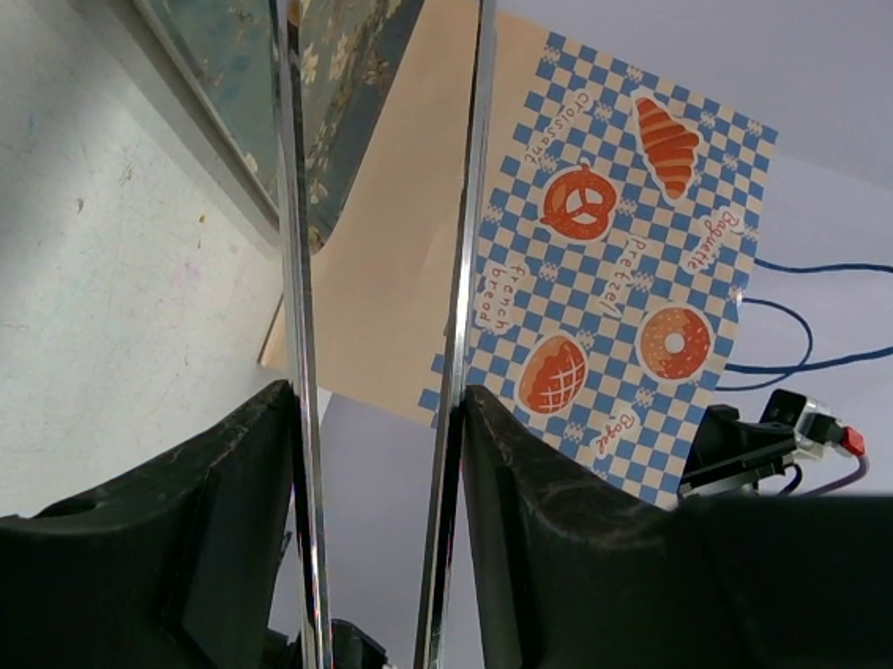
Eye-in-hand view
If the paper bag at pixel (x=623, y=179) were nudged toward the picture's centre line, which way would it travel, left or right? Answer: Left
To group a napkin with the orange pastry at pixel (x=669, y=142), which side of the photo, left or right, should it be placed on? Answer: Right
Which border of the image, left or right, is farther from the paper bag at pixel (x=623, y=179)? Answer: Left
